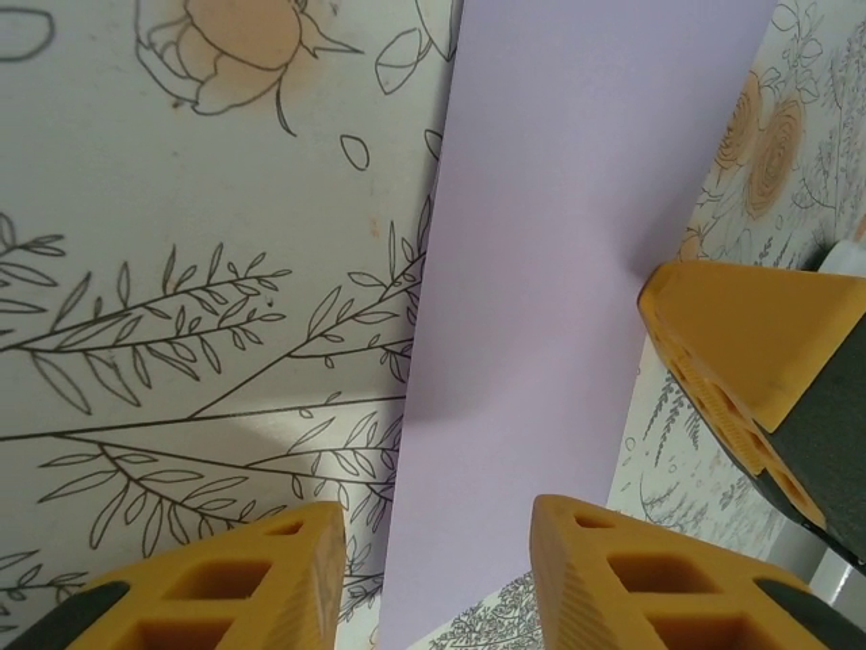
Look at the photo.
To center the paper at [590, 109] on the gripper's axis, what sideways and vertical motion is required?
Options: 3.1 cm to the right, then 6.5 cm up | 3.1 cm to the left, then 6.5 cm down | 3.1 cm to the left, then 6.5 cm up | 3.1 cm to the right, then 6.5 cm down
3.1 cm to the right, then 6.5 cm up
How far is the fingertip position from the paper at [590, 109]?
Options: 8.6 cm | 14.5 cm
8.6 cm
